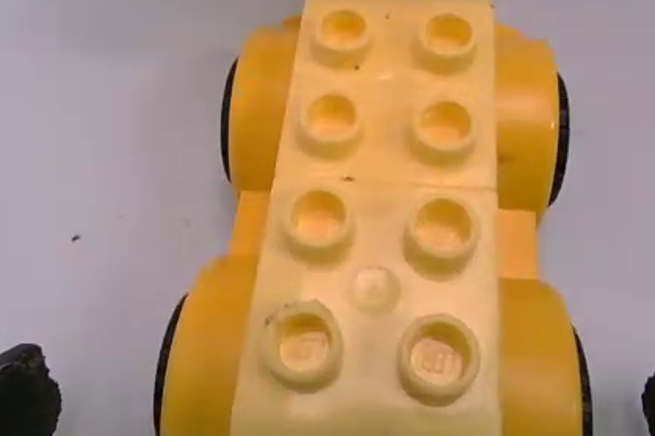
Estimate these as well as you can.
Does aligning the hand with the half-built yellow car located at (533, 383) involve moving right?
Yes
